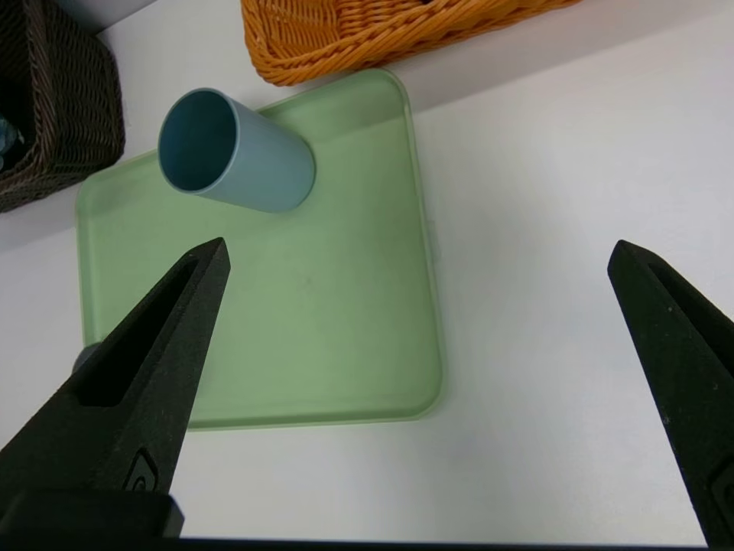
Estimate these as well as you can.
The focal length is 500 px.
### 13 centimeters: is pixel (x=721, y=513) farther than that from the camera? Return JSON.
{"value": false}

### 23 centimeters: is pixel (x=277, y=283) farther than that from the camera? Return JSON.
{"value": true}

### 20 centimeters: is pixel (x=561, y=112) farther than that from the camera? Return JSON.
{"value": true}

### 10 centimeters: is the table at (x=608, y=152) farther than that from the camera? Return JSON.
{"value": true}

